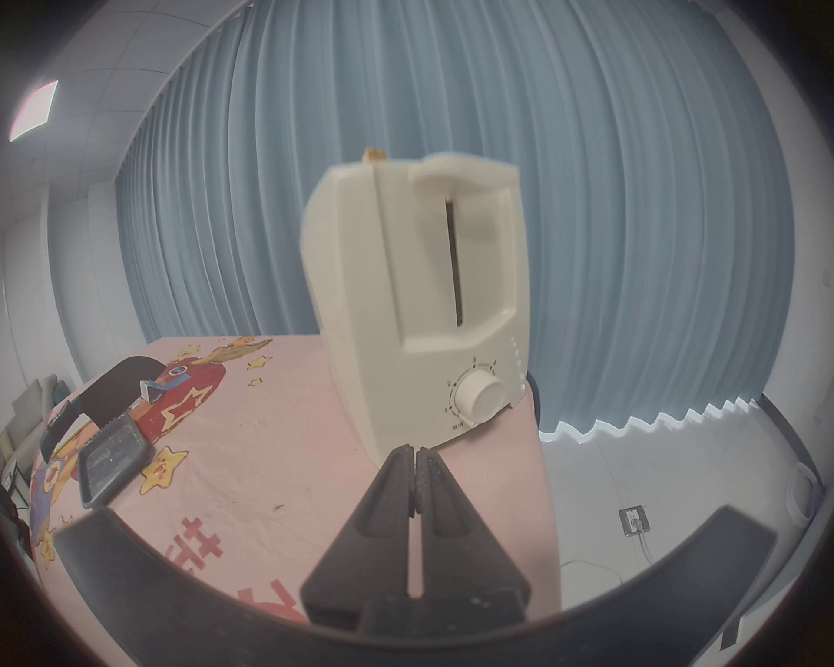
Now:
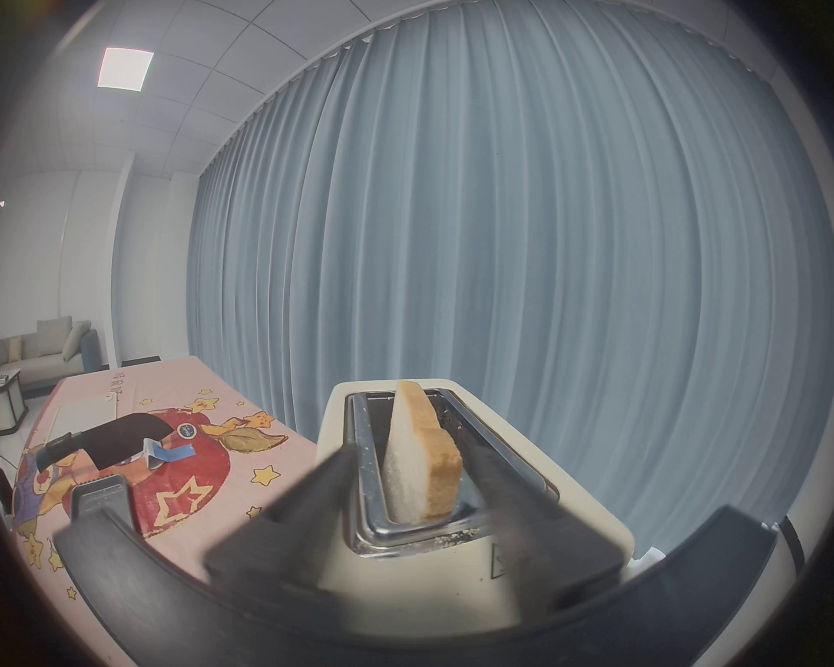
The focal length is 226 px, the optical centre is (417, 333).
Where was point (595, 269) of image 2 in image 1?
[518, 159]
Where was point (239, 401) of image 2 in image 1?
[220, 339]
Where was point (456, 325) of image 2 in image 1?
hidden
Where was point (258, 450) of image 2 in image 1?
[248, 353]
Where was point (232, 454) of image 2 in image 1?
[225, 363]
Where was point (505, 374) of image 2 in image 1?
hidden
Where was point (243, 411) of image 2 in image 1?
[225, 342]
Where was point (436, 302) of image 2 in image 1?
hidden
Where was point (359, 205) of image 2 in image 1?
[288, 147]
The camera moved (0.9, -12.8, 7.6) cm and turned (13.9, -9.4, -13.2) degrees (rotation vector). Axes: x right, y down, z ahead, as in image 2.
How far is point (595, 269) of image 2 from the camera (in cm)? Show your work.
In image 1: (518, 159)
Lens distortion: too large to triangulate
Depth ~ 52.7 cm
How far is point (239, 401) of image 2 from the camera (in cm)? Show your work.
In image 1: (220, 339)
Lens distortion: too large to triangulate
Depth ~ 42.3 cm
